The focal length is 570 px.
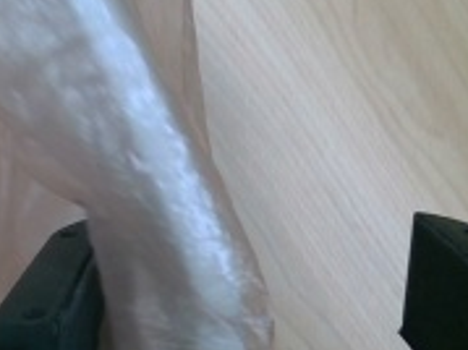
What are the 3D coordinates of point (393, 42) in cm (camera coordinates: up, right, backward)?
(6.0, 7.3, -26.8)

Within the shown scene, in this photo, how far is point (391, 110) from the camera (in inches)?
10.32

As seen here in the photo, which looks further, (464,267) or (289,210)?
(289,210)

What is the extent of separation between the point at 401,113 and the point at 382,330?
97mm

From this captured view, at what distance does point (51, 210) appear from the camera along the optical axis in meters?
0.212

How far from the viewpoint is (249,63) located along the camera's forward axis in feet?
0.815

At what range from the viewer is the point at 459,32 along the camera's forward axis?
0.279 metres

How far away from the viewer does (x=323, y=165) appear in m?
0.249

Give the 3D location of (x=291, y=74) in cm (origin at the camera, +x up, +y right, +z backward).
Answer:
(4.4, 2.5, -25.3)

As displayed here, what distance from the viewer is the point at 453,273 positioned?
88 mm

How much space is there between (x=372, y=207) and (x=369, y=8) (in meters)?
0.092

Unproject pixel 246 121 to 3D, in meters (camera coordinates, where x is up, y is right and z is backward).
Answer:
(0.022, 0.005, -0.244)

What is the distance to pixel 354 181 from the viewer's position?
25.1cm

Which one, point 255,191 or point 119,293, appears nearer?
point 119,293

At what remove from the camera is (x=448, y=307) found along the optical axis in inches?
3.54

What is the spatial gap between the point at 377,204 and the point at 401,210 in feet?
0.038

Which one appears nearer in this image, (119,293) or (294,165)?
(119,293)

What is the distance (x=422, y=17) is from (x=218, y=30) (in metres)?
0.100

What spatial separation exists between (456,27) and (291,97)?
3.66 inches

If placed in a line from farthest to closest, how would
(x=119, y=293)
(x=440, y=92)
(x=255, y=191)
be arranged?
(x=440, y=92), (x=255, y=191), (x=119, y=293)

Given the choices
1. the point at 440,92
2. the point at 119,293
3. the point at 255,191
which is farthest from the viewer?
the point at 440,92

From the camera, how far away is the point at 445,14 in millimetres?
279
